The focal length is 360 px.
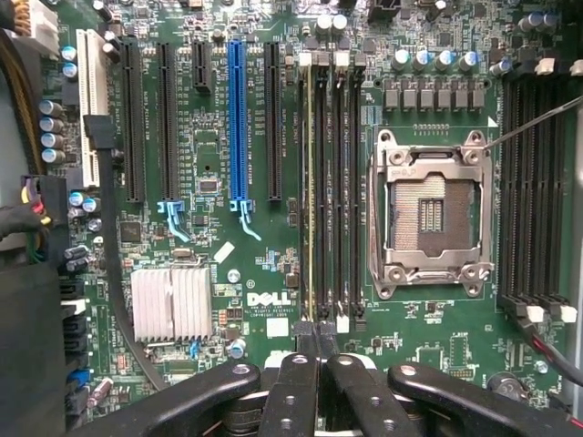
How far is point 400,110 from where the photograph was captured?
8.55 inches

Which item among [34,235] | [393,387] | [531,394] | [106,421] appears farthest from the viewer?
[531,394]

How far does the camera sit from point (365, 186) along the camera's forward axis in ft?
0.718

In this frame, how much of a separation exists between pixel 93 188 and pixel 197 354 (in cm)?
11.9

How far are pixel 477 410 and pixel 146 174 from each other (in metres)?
0.200

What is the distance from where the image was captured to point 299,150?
0.217m

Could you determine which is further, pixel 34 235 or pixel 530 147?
pixel 530 147

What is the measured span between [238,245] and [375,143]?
3.95 inches

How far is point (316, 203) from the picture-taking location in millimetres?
218

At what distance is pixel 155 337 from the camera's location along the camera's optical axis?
0.699 ft

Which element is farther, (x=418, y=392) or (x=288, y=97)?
(x=288, y=97)

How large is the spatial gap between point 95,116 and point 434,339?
0.240m

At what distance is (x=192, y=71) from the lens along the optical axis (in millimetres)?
204

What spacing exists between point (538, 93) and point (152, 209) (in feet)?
0.805

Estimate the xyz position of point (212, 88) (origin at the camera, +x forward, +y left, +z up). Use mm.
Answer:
(213, 46, 80)

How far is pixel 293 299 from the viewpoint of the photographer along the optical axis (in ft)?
0.732

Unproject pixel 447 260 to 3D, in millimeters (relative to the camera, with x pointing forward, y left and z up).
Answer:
(219, -97, -23)

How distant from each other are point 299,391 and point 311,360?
2.2 cm

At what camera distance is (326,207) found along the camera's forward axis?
0.218 m

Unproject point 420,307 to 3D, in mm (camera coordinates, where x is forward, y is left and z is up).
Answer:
(226, -82, -53)

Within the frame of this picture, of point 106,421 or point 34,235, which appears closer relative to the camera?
point 106,421

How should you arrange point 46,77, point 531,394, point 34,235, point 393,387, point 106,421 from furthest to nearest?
point 531,394, point 46,77, point 34,235, point 393,387, point 106,421

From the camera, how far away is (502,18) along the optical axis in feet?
0.709
